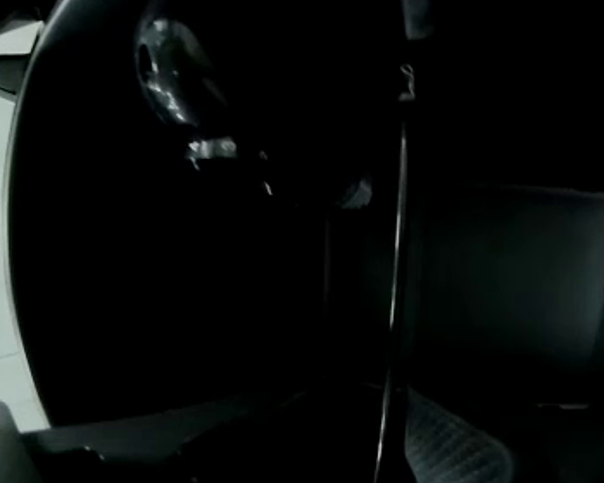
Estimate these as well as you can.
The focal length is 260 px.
Query: Quick one: depth of the point at (554, 321), in centimeters? Format: JSON
Result: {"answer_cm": 20.2}
Query: Distance from the point at (554, 321) to the point at (471, 314), in centimeters? Format: JSON
Result: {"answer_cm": 10.2}
Query: Estimate how far the point at (582, 302) lies from the point at (496, 302) in the physical scene. (in centimeters) Format: JSON
Result: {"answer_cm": 10.9}
Query: From this vantage point, how far off is the point at (582, 302), in centimeters? Format: JSON
Result: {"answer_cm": 18.6}
Query: how far is it the point at (528, 245) to the point at (535, 332)
(in centimeters) Format: JSON
Result: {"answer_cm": 10.3}
